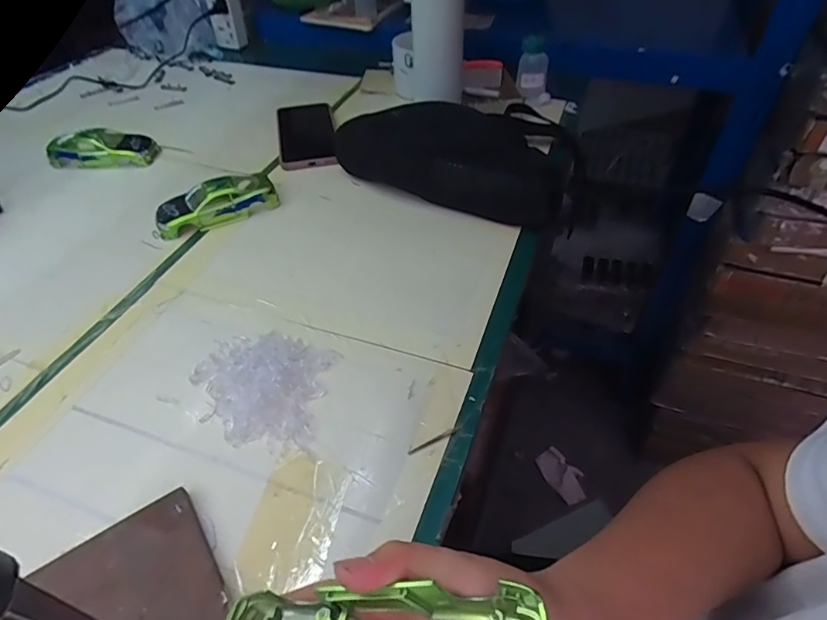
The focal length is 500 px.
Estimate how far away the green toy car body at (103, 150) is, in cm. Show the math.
Edges: (46, 150), (159, 146)
Actual size ≈ 14.7 cm
Size in the image = √((159 - 46)² + (150 - 146)²) = 113 px
Depth = focal length · actual size / size in the image = 500 · 14.7 / 113 = 65.0 cm
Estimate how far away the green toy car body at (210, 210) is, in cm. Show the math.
Edges: (155, 221), (274, 186)
Actual size ≈ 13.8 cm
Size in the image = √((274 - 155)² + (221 - 186)²) = 124 px
Depth = focal length · actual size / size in the image = 500 · 13.8 / 124 = 55.6 cm
